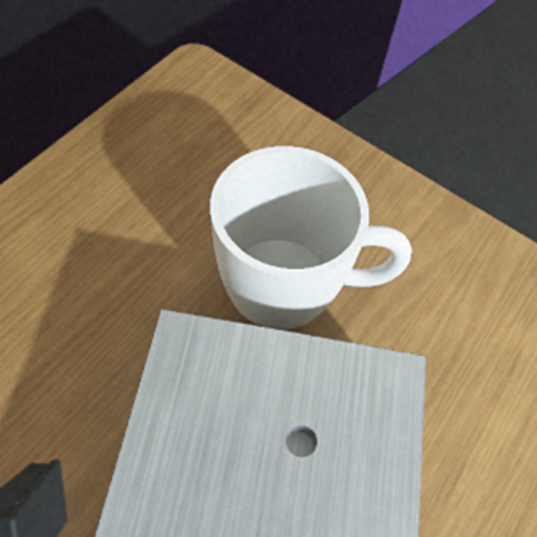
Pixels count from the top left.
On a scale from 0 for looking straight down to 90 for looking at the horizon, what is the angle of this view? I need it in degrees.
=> 31
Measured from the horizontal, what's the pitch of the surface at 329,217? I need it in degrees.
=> 86
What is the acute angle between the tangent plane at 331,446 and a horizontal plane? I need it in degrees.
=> 0
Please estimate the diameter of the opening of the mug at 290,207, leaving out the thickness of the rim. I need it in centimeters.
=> 7
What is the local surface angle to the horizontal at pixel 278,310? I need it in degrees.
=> 85
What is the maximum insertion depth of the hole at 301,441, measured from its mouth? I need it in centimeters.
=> 1
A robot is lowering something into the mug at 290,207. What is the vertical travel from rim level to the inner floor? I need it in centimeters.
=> 7
